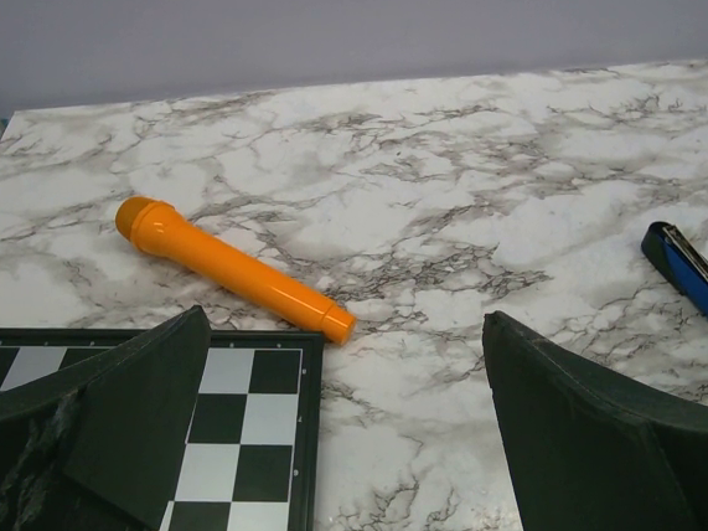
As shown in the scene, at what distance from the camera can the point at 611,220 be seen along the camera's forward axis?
1.541ft

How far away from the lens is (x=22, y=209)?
488 millimetres

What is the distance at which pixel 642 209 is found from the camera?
18.84 inches

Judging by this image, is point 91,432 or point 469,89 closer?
point 91,432

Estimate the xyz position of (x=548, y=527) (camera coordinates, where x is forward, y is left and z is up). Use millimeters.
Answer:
(97, -39, -53)

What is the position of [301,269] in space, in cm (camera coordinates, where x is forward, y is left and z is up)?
(43.8, 4.7, -0.4)

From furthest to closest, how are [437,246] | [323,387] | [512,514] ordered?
1. [437,246]
2. [323,387]
3. [512,514]

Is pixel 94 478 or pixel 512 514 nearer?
pixel 94 478

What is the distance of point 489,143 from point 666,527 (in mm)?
521

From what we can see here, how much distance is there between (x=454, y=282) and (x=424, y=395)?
0.359ft

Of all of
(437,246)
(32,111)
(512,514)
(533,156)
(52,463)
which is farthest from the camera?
(32,111)

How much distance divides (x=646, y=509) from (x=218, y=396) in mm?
316

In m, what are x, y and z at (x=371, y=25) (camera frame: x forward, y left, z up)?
(0.574, -0.021, 0.286)

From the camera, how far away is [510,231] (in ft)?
1.516

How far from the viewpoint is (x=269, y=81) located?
61.1cm

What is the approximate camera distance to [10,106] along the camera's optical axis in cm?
59.5

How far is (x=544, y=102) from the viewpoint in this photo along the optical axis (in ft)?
1.936

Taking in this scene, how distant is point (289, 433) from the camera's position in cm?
32.7

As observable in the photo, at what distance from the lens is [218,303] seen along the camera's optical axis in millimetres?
416

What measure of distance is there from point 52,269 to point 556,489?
18.46 inches

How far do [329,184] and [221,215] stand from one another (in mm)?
113

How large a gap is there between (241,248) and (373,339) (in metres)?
0.154

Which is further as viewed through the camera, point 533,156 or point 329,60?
point 329,60
